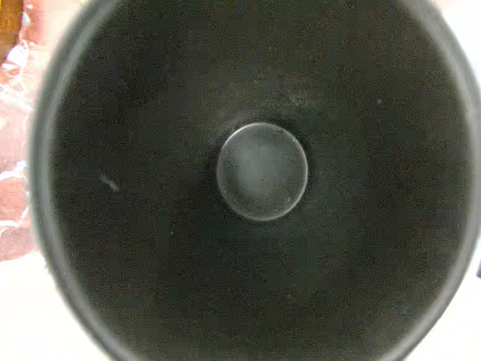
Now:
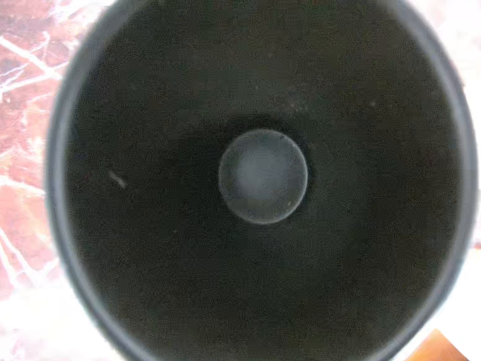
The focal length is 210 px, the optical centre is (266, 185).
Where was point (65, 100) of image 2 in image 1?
moved
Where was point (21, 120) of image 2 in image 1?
out of view
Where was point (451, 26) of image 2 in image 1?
out of view
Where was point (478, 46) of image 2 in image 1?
out of view
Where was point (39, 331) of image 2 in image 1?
out of view
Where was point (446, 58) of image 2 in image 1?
moved
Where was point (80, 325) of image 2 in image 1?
out of view
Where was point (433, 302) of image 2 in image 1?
moved
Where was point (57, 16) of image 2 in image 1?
out of view
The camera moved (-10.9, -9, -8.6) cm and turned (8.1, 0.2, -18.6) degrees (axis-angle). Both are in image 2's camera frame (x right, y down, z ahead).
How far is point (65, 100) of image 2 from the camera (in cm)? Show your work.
Match in image 1: it moved, so can't triangulate
Depth by eye ≈ 4.3 cm
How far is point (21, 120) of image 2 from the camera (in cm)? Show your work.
Match in image 1: out of view, so can't triangulate
Depth by eye ≈ 21.3 cm
